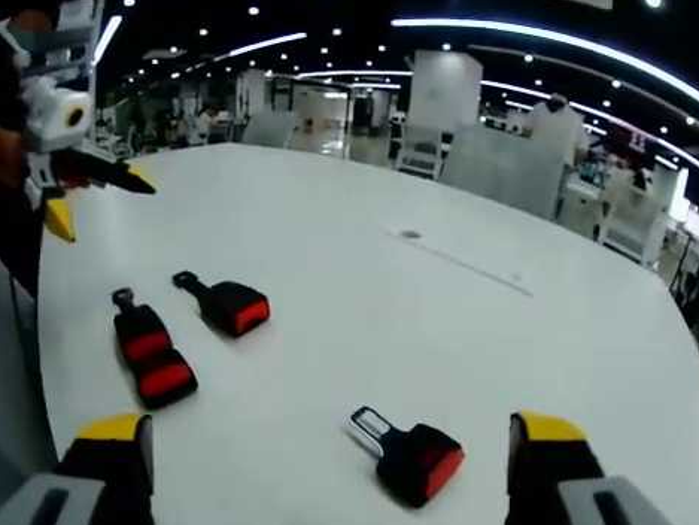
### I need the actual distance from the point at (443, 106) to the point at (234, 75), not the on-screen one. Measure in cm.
434.3

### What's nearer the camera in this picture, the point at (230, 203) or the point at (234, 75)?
point at (230, 203)

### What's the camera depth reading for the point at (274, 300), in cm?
36.0

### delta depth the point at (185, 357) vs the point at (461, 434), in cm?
3.7

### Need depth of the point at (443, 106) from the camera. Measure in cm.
456.5

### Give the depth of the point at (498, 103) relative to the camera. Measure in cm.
549.6

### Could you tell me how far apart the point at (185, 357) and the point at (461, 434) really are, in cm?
25.6

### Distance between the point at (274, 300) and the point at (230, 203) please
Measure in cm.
40.3

